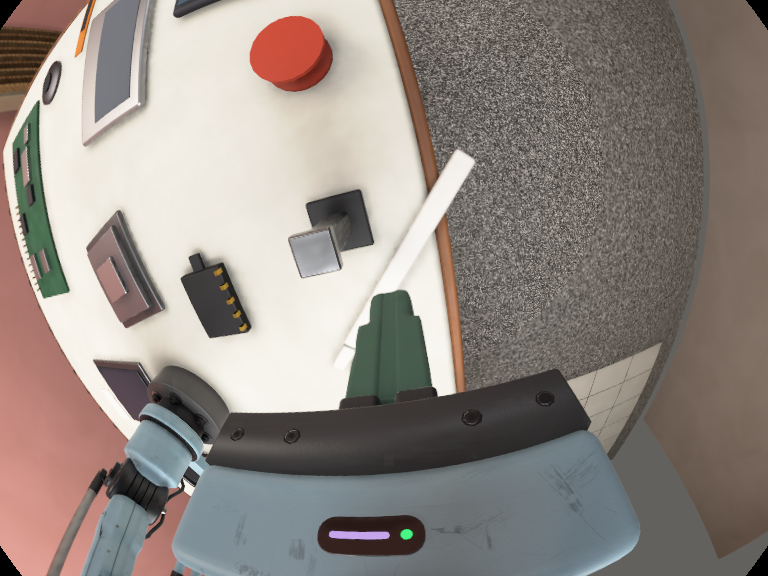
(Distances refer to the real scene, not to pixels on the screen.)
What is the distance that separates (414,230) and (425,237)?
1.3 cm

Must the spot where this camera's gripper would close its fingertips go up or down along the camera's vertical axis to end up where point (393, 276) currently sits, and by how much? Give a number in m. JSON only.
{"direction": "up", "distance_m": 0.026}

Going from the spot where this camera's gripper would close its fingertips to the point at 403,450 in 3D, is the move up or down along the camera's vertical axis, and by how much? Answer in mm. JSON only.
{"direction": "down", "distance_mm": 20}

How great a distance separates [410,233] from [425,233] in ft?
0.046

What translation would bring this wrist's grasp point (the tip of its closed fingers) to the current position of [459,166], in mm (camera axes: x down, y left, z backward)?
(-124, -62, -76)

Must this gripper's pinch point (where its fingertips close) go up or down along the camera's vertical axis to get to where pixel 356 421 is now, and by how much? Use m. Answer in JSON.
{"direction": "down", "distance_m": 0.018}

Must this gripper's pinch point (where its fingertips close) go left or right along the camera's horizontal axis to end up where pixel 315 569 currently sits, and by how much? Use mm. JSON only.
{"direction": "left", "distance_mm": 17}

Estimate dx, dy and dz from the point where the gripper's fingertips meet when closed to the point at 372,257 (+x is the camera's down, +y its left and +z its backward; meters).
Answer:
(-0.045, 0.017, -0.124)

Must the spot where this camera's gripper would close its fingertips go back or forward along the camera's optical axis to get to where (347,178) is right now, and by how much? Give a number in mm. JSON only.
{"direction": "forward", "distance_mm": 92}

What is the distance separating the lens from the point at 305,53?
0.161 m

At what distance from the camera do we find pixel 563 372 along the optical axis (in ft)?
4.272

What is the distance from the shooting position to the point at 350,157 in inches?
9.28

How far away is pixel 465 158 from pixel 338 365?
26.8 centimetres

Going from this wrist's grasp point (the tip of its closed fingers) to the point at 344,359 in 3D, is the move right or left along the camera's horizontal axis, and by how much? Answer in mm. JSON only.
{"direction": "left", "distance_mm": 53}

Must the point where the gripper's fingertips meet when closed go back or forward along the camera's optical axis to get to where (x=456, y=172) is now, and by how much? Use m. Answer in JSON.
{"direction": "forward", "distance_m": 0.079}

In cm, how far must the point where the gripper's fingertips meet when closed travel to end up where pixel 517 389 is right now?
9.9

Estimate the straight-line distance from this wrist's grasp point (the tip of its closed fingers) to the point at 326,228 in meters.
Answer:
0.067

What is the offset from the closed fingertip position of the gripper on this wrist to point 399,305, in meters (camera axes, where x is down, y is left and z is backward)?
(-0.006, -0.001, 0.023)

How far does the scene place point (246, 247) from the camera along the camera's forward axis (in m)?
0.275

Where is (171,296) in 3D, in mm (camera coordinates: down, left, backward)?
(12, 291, -305)
